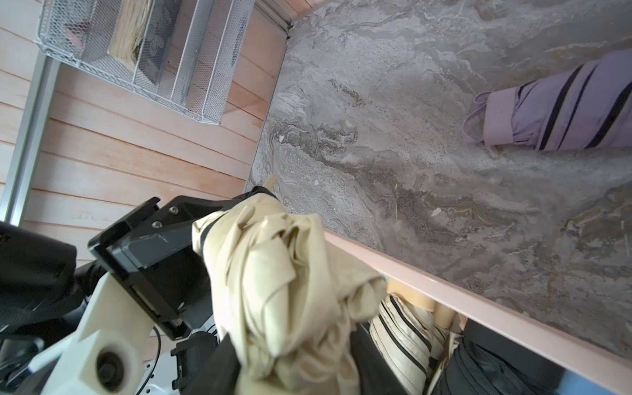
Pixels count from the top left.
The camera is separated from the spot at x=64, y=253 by 16.0 centimetres.
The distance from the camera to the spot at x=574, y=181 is 23.0 centimetres.
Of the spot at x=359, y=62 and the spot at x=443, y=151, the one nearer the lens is the spot at x=443, y=151.
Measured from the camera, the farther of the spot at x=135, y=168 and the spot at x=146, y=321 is the spot at x=135, y=168.
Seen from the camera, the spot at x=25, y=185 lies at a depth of 40.6 centimetres.
